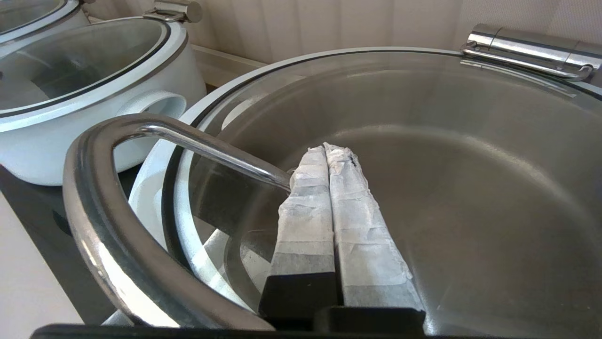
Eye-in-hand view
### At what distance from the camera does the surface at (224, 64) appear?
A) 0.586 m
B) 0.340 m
A

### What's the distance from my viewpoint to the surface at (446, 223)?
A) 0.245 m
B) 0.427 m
A

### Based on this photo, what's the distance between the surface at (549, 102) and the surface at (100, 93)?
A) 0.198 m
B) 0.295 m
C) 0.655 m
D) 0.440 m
D

